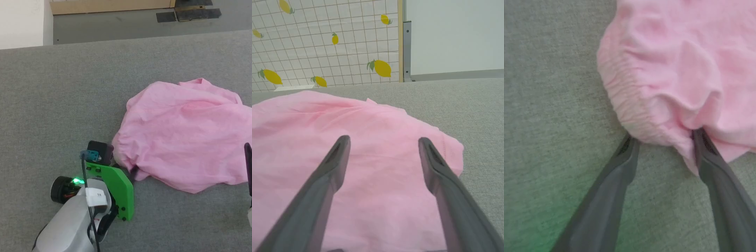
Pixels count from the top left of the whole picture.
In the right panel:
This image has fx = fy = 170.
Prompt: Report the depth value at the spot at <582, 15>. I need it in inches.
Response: 5

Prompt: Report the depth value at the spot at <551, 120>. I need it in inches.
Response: 4

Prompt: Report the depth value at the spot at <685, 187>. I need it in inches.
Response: 4

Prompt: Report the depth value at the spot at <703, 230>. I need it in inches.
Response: 4

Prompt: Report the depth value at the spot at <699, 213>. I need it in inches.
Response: 4

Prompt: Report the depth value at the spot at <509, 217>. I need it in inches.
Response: 3

